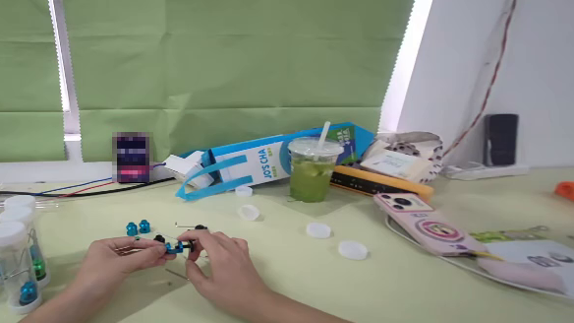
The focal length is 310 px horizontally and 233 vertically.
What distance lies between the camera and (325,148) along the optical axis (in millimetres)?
624

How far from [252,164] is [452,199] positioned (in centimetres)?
42.1

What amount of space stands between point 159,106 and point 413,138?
580mm

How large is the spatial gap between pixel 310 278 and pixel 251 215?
0.542ft

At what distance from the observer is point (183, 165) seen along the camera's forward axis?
627 mm

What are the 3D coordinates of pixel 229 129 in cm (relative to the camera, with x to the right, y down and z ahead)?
(-12.1, -9.2, 67.6)

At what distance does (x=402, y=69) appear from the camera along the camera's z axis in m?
0.778

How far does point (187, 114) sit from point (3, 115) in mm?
390

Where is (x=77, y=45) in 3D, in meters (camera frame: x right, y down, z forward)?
(-0.404, -0.309, 0.510)

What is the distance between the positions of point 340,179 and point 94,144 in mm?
545

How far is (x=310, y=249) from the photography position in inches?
19.97

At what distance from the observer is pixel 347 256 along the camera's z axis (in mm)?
503

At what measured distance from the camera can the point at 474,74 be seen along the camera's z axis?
85.8 centimetres

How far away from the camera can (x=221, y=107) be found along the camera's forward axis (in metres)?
0.641

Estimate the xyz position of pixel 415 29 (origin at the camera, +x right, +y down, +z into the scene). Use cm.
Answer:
(24.7, -36.1, 73.8)

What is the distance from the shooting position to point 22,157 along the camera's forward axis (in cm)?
53.4

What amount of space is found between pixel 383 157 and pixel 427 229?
22.9 centimetres

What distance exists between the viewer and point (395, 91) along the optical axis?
80.8cm

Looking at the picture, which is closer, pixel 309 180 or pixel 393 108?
pixel 309 180
